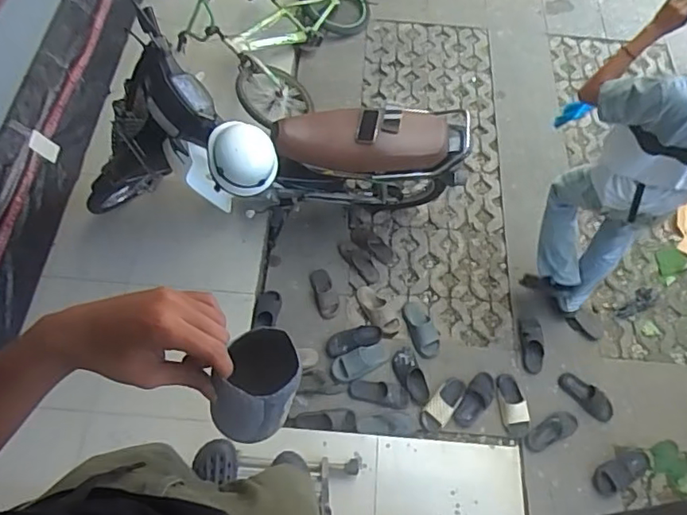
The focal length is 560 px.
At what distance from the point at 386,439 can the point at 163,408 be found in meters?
0.899

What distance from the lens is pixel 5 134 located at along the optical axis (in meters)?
2.326

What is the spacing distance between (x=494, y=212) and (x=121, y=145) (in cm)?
178.2

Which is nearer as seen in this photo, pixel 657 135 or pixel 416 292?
pixel 657 135

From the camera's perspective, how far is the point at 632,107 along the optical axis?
5.327 feet

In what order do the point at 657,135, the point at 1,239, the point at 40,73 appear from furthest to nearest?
the point at 40,73 → the point at 1,239 → the point at 657,135

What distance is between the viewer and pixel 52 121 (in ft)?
8.115

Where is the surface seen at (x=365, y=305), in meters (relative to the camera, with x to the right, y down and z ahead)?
(0.098, 0.217, 2.533)

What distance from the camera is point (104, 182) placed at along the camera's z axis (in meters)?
2.171

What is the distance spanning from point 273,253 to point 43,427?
1.173m

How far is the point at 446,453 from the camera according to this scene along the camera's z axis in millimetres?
2255

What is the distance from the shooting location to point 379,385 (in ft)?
7.794

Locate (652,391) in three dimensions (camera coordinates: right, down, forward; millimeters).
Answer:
(1317, 571, 2398)

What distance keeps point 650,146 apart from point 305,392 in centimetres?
154.3

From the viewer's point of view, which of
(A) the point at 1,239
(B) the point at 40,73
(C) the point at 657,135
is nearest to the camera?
(C) the point at 657,135

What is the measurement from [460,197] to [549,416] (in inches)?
44.14

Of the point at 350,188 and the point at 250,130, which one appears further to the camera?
the point at 350,188

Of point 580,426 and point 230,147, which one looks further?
point 580,426

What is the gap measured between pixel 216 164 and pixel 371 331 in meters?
1.054

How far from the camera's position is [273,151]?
6.102ft

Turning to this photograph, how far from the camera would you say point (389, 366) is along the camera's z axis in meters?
2.409

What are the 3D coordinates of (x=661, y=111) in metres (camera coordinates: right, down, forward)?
(0.886, -0.407, 1.569)

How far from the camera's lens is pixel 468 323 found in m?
2.554
